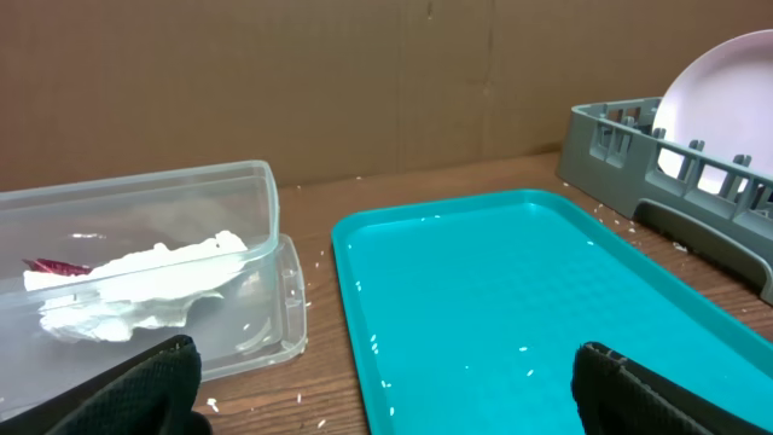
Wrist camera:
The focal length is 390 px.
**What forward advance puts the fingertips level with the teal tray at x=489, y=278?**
Something like 25.5 cm.

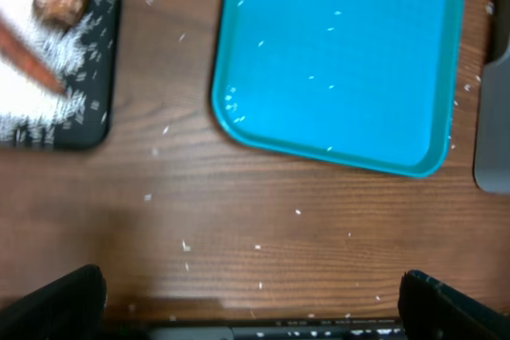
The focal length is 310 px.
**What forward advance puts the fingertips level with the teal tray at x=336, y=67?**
Something like 29.9 cm.

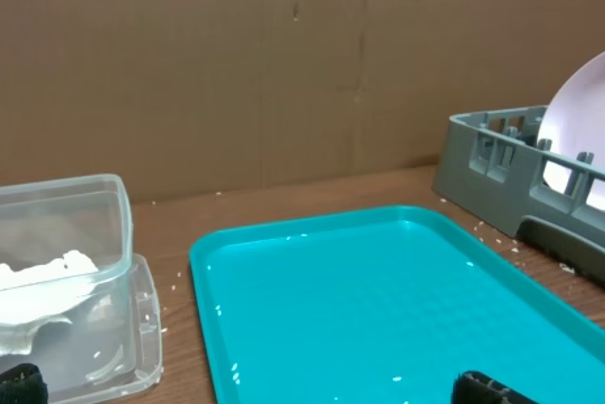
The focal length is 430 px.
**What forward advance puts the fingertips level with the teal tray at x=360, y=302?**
Something like 25.5 cm.

